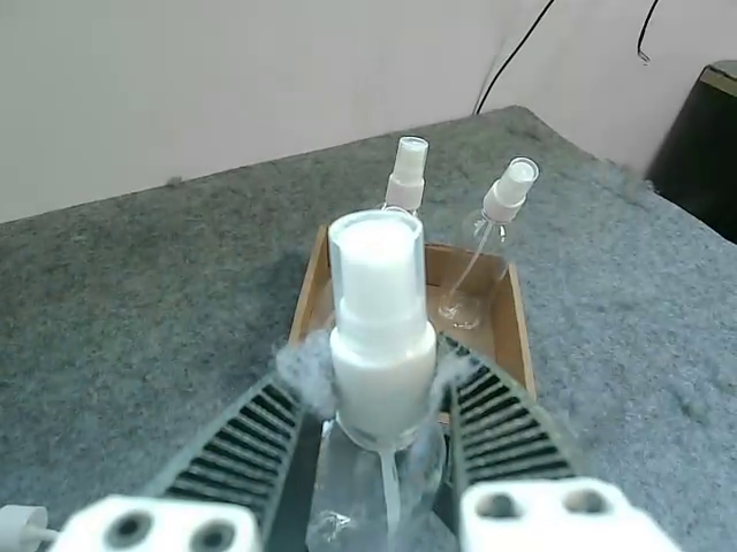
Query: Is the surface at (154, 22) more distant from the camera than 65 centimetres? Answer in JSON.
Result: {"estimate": false}
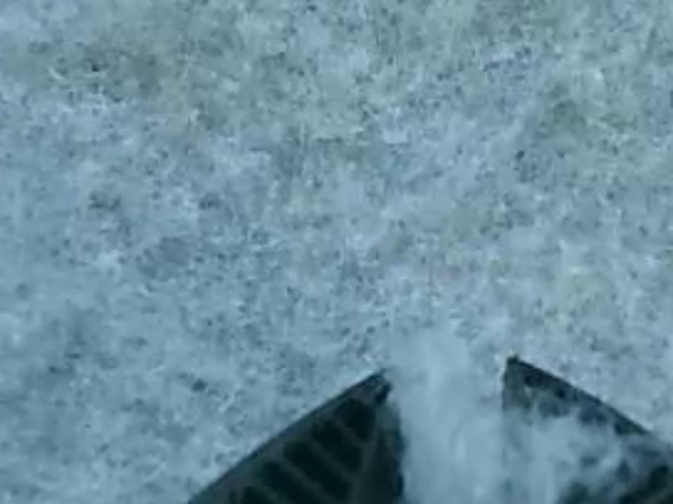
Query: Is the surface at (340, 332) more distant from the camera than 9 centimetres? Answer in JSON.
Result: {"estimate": true}
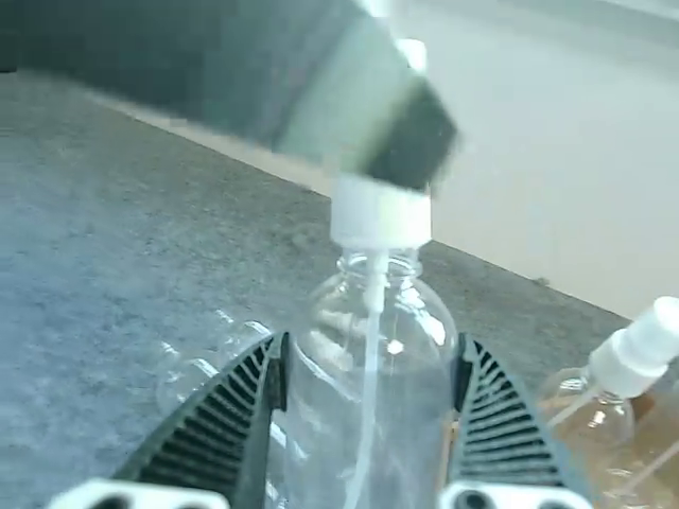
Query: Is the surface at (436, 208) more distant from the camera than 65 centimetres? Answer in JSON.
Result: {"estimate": false}
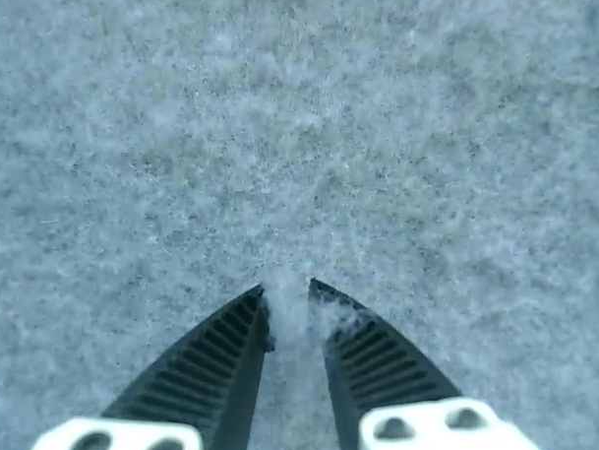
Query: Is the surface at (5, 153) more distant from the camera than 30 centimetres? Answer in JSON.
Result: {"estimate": false}
